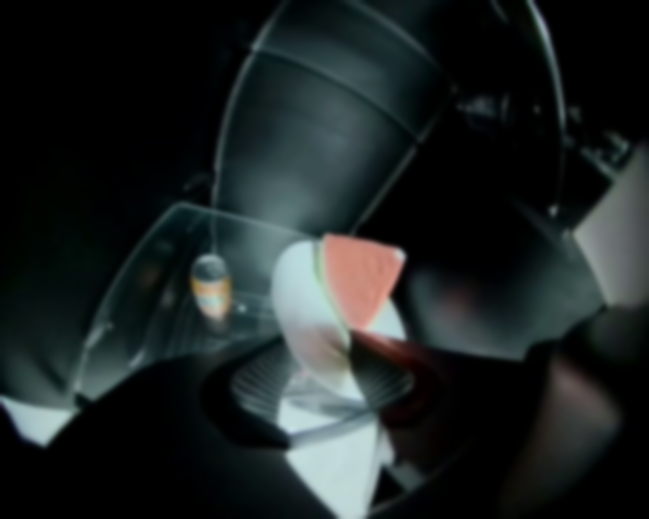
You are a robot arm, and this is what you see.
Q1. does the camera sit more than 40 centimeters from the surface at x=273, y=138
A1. no

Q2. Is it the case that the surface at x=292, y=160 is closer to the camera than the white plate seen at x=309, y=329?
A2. no

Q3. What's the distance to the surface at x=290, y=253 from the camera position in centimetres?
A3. 12.1

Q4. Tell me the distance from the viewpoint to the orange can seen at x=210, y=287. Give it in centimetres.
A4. 19.6

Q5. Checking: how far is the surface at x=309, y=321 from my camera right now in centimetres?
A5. 10.4

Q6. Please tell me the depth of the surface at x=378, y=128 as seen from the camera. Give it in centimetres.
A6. 18.9

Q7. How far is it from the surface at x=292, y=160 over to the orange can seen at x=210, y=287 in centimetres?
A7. 23.0

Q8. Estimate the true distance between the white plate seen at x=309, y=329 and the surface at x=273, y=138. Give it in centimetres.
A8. 24.8

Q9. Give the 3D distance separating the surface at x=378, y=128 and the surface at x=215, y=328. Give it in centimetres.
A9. 47.5

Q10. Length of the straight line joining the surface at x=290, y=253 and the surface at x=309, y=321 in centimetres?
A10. 5.5

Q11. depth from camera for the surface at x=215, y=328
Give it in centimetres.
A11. 26.3

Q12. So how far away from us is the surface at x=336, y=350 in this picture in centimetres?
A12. 10.0

